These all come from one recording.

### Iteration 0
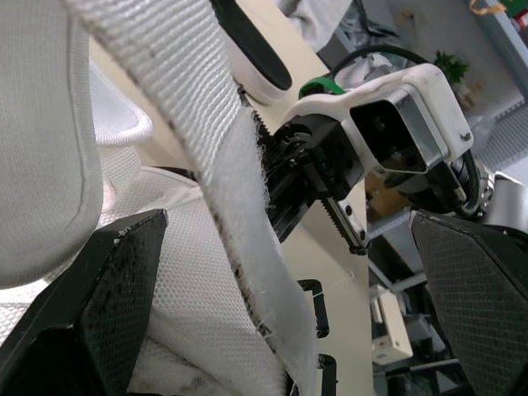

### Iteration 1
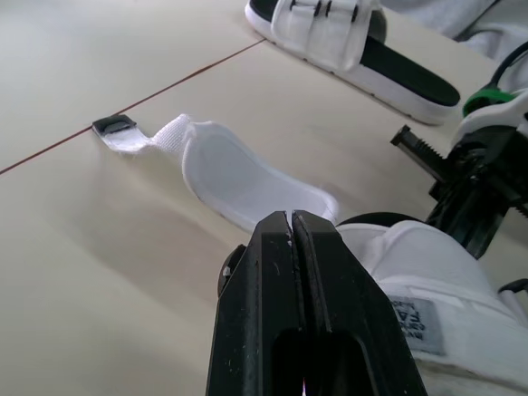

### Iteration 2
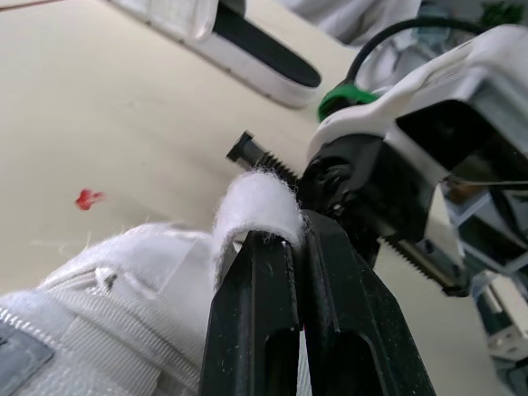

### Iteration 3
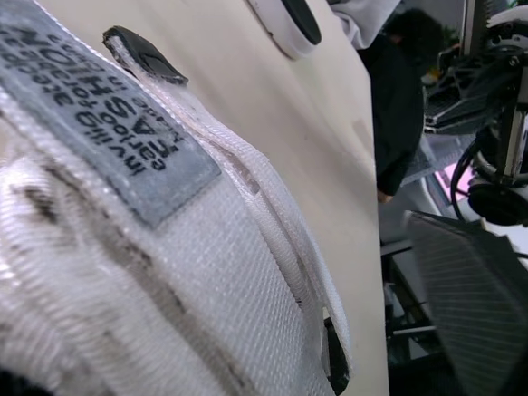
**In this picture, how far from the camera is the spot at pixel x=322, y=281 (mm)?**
108

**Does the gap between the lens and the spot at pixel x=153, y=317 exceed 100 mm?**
Nope

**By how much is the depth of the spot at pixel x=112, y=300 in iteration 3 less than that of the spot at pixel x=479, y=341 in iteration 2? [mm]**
184

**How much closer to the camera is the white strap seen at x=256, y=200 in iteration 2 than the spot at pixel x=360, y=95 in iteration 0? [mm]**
107

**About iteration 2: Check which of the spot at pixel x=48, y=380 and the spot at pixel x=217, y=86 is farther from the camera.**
spot at pixel x=217, y=86

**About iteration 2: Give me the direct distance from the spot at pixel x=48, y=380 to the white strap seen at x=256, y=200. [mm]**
56

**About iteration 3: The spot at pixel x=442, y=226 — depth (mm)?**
82

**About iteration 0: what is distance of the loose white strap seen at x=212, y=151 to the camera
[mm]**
59

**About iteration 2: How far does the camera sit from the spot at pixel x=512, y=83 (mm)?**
99

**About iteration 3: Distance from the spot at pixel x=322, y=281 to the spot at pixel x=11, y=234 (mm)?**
80

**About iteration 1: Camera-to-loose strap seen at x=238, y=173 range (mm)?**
162

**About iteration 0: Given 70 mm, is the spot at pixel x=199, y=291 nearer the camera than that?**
Nope

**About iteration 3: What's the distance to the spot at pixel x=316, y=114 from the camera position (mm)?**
336

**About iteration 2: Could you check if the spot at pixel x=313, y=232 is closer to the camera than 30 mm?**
Nope

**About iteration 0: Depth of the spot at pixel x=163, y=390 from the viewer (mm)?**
85

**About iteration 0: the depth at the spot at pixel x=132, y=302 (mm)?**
72

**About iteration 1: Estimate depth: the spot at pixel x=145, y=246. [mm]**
186

